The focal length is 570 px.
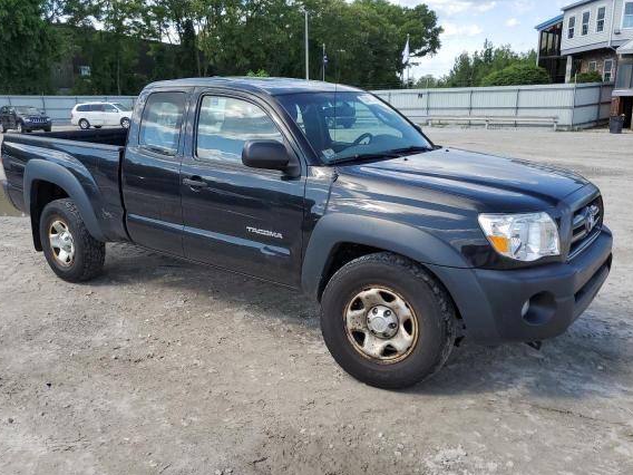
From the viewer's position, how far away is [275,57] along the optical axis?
5412 centimetres

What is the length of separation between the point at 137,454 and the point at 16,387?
1.15 m

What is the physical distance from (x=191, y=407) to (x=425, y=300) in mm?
1461

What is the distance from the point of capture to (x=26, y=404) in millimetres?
3312

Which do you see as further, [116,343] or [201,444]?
[116,343]

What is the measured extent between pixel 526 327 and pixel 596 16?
40.0 meters

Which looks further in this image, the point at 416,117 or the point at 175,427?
the point at 416,117

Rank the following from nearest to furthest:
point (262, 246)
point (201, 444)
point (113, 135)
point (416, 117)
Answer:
1. point (201, 444)
2. point (262, 246)
3. point (113, 135)
4. point (416, 117)

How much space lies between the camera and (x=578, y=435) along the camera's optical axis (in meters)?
3.01

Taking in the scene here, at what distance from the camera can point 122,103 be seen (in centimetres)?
4268

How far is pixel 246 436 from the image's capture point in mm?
3016

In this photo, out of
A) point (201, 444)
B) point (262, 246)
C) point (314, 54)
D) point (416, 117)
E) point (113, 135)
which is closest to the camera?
point (201, 444)

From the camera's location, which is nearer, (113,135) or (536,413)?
(536,413)

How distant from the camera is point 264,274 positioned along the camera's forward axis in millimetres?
3938

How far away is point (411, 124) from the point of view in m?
4.79

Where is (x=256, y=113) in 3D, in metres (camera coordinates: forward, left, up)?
(3.95, 0.41, 0.86)

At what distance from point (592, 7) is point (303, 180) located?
40.5 m

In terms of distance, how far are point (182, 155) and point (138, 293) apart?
4.92 ft

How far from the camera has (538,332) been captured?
10.3ft

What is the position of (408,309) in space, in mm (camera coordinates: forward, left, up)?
(3281, -523, -409)

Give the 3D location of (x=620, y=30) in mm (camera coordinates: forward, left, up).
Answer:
(34316, -18084, 12322)

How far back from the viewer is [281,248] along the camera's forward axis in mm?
3773

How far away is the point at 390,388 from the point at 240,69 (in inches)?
2020
